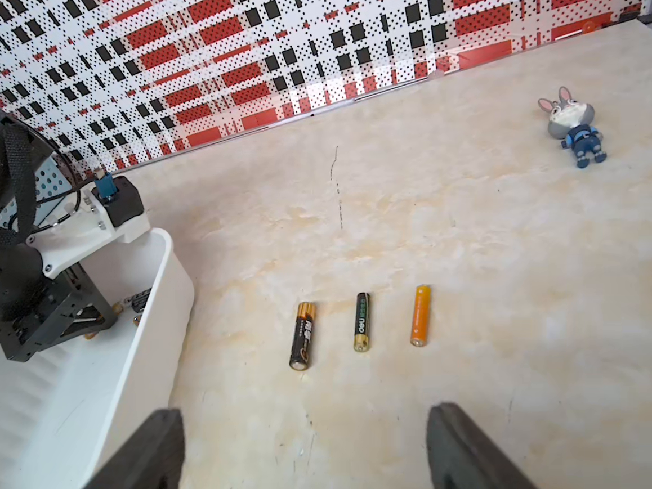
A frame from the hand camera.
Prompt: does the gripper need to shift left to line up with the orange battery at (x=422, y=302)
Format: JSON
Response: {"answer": false}

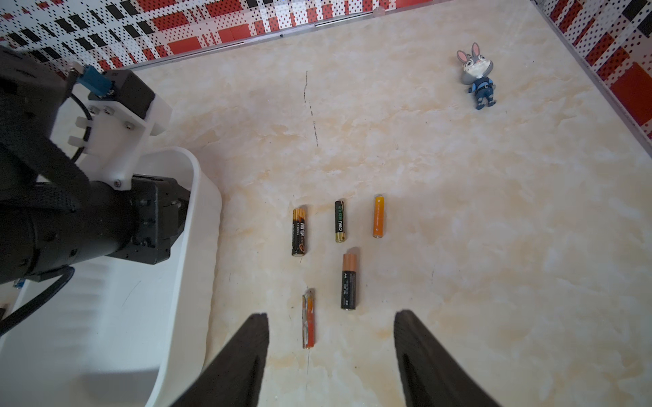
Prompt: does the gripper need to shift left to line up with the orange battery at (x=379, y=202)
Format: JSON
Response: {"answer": false}

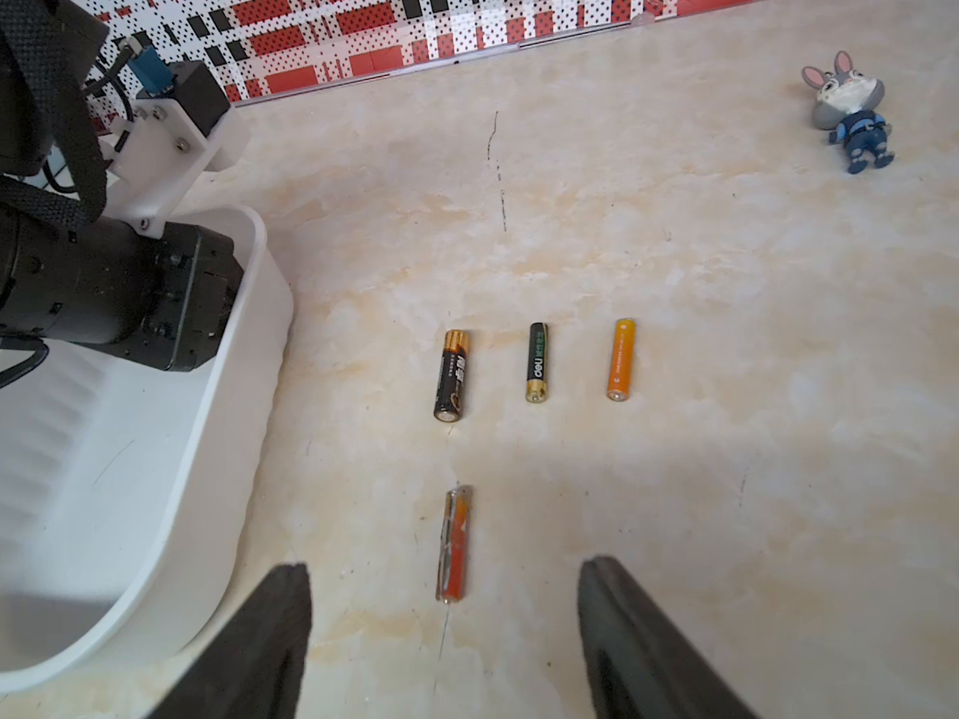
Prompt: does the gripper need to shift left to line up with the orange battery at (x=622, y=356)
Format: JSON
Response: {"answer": false}

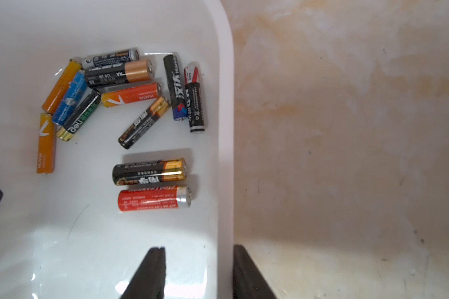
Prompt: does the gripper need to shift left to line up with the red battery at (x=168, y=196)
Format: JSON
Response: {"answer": true}

